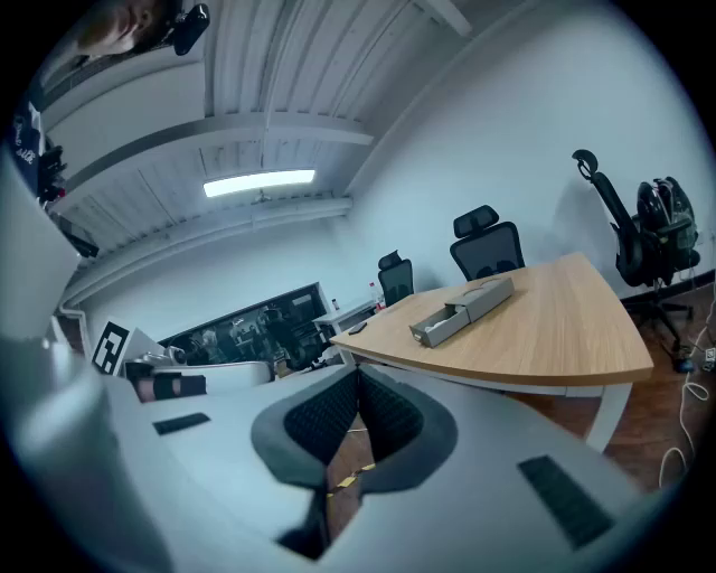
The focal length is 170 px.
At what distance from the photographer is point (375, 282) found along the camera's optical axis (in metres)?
3.022

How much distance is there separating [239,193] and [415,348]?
3.066 metres

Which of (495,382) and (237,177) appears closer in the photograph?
(495,382)

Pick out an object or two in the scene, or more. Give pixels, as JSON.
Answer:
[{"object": "box", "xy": [461, 311]}]

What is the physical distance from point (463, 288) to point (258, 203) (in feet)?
10.552

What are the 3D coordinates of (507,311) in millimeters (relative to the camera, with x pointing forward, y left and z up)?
(410, -451, -84)

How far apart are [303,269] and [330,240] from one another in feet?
2.617

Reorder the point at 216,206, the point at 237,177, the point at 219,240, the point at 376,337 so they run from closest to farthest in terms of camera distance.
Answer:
the point at 376,337
the point at 237,177
the point at 216,206
the point at 219,240

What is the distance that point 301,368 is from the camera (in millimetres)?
1951

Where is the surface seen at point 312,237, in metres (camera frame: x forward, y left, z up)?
(3.158, 0.872, 0.892)

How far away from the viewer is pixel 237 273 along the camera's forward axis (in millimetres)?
2563

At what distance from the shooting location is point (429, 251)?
2009 mm

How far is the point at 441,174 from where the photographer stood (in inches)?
60.09

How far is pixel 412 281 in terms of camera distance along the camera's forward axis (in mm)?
1801

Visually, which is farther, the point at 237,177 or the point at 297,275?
the point at 297,275

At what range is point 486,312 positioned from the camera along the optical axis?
1.531ft

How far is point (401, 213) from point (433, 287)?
3.535ft

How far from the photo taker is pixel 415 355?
451 mm
